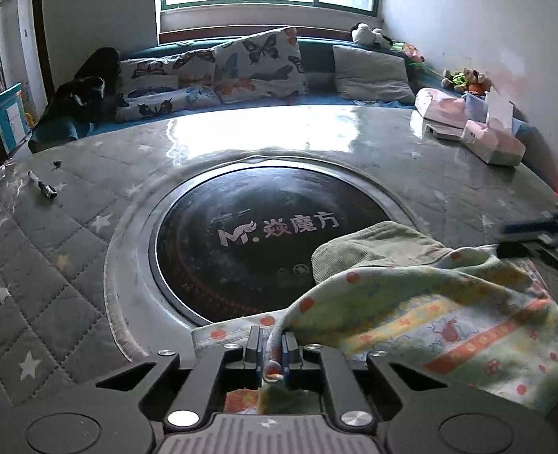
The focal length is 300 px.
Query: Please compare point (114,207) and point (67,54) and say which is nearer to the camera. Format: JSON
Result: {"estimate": "point (114,207)"}
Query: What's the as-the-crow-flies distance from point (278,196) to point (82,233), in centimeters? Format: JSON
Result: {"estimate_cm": 21.0}
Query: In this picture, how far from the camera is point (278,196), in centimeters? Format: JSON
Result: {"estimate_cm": 31.4}
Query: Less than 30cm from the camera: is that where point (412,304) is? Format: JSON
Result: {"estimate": true}
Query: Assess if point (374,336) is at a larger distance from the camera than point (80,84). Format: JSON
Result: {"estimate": false}
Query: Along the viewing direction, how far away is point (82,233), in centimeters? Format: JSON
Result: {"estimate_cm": 25.5}
